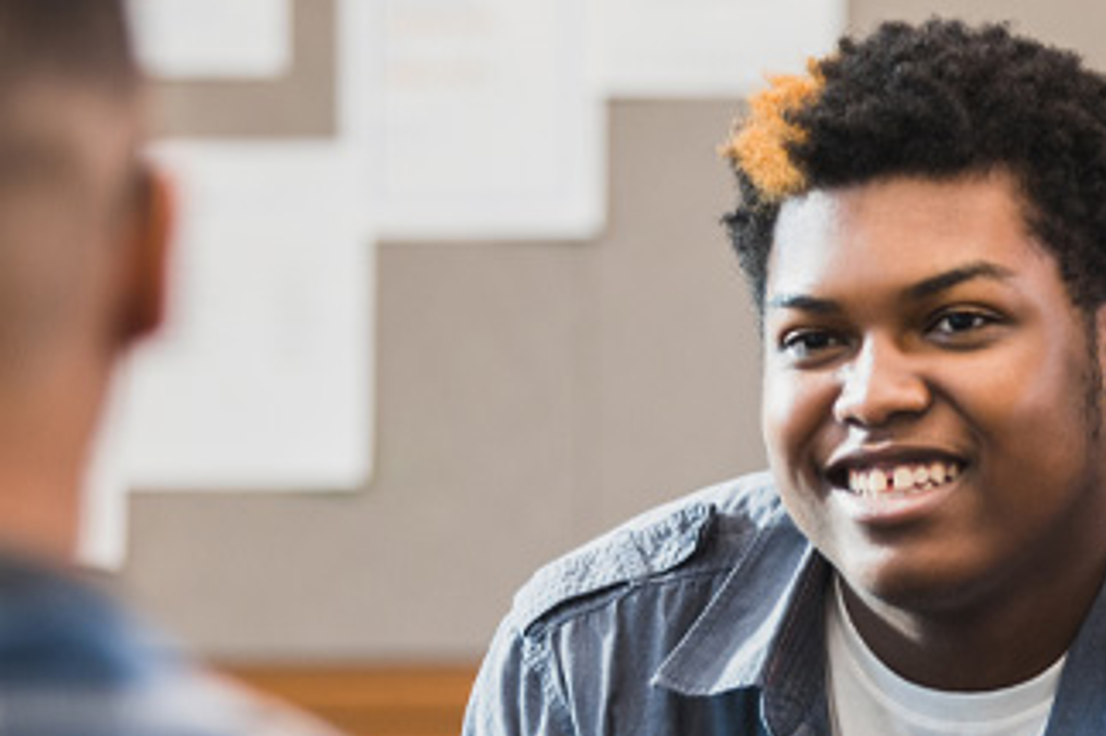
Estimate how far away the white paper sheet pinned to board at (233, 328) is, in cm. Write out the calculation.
Edges: (338, 143), (87, 559)
True span ≈ 36.7 cm
Span in pixels = √((338 - 87)² + (559 - 143)²) = 486 px
Focal length ≈ 4570 px
Depth = focal length · true span / span in pixels = 4570 · 36.7 / 486 = 345.1 cm
